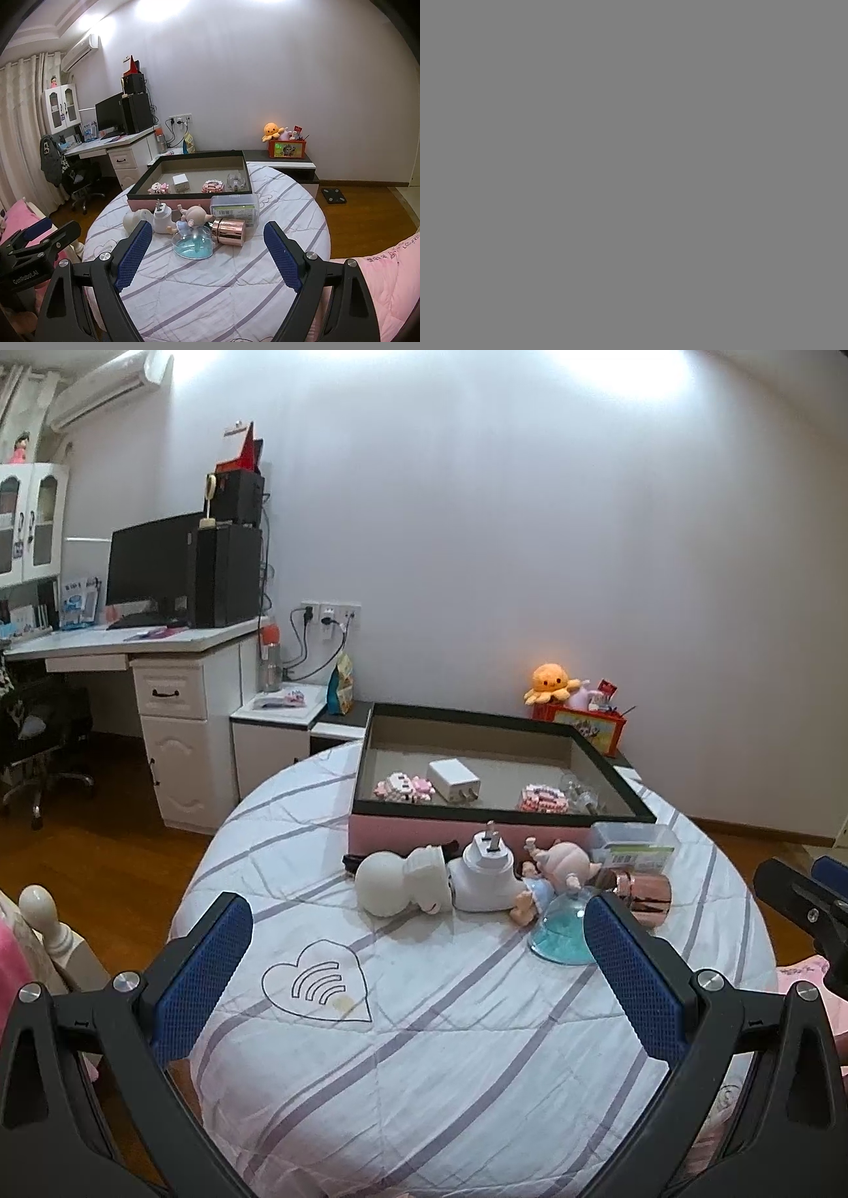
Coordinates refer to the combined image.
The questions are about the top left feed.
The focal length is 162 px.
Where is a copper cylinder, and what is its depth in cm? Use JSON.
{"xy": [229, 232], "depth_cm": 25.0}
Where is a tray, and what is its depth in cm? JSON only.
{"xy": [184, 196], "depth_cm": 32.1}
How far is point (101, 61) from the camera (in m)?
1.33
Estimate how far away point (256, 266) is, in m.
0.21
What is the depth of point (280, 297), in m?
0.16
